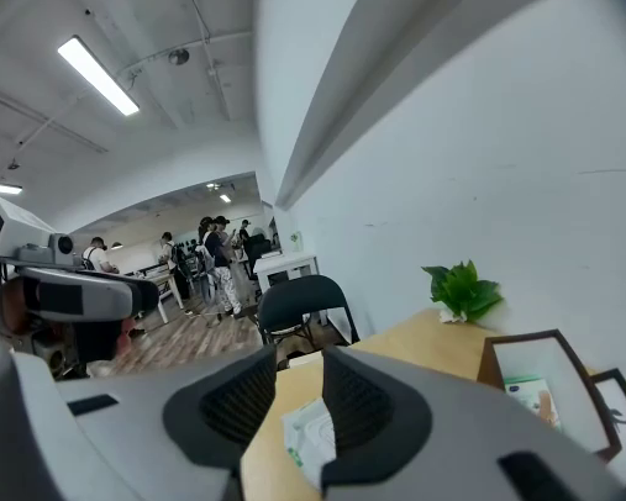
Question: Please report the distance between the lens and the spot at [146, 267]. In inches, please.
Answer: 158.0 in

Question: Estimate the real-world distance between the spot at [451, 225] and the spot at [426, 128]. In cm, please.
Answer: 25.1 cm

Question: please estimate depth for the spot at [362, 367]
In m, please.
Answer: 0.079 m

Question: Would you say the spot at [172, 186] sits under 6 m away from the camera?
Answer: Yes

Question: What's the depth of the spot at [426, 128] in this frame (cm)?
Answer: 39.2 cm

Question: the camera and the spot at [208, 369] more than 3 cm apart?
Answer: Yes

